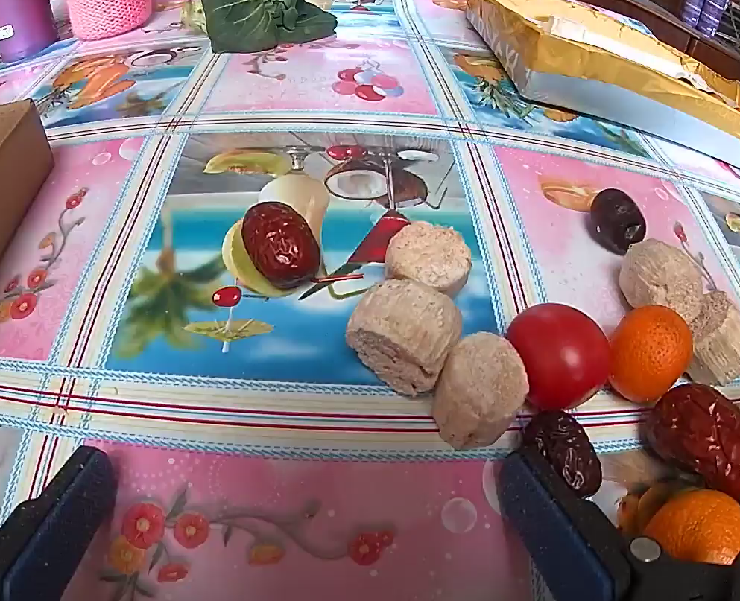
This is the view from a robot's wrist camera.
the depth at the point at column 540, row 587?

9.6 cm

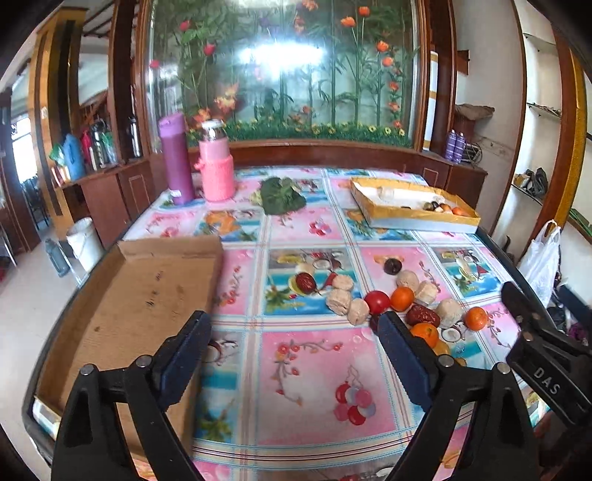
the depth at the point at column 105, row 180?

105.3 cm

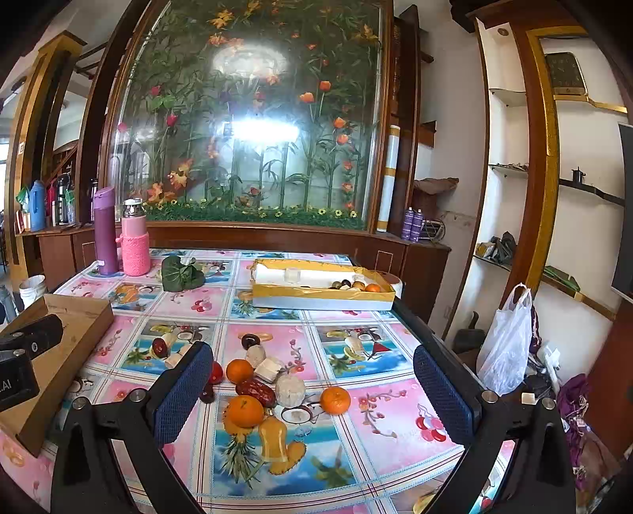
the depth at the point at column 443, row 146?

155.3 cm

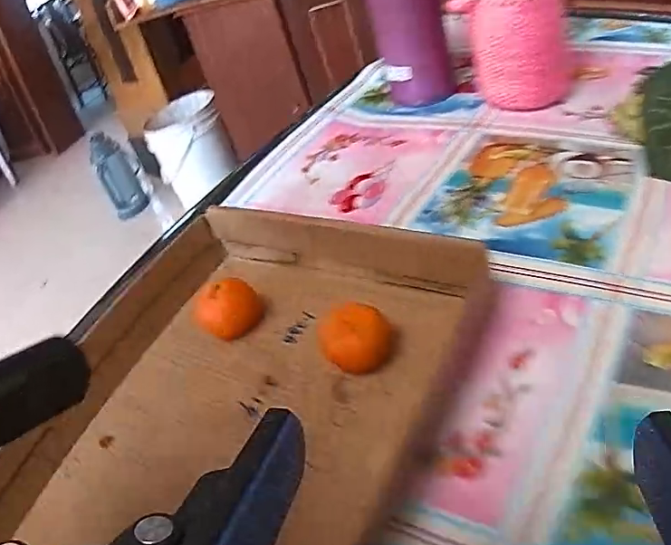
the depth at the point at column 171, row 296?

35.1 cm

